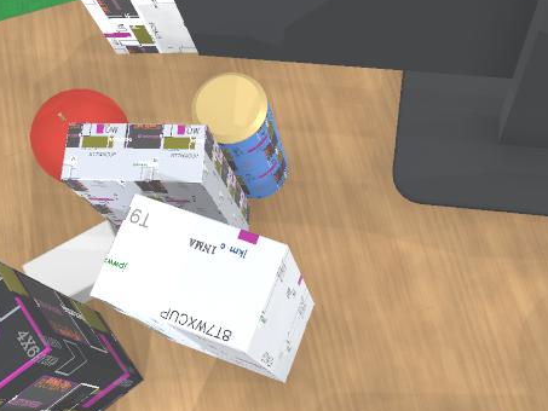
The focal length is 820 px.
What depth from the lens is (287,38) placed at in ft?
1.94

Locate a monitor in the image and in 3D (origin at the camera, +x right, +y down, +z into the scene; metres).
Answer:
(471,17), at (0.128, -0.123, 0.526)

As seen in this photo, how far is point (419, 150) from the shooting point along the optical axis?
661mm

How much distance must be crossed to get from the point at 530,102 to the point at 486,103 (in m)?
0.09

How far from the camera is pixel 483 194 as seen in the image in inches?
25.35

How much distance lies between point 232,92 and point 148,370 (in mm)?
235

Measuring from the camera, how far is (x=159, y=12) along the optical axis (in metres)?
0.66

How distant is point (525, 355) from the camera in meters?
0.61

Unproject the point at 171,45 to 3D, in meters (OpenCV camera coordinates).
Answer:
(-0.090, -0.140, 0.714)

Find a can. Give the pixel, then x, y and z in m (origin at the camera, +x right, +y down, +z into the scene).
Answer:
(243, 132), at (-0.020, -0.049, 0.551)

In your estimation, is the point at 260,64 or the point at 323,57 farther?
the point at 260,64

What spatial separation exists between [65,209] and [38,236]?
0.104 feet

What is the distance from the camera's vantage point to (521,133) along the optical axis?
0.63 meters

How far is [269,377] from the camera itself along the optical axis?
2.078ft

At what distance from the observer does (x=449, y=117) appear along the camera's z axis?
0.67 meters

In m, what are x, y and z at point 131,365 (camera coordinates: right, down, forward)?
(-0.110, 0.124, 0.636)

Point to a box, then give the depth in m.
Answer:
[17, 355], 0.464 m

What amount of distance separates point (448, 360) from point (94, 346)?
26.2 cm

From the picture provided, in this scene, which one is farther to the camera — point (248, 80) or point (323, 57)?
point (323, 57)
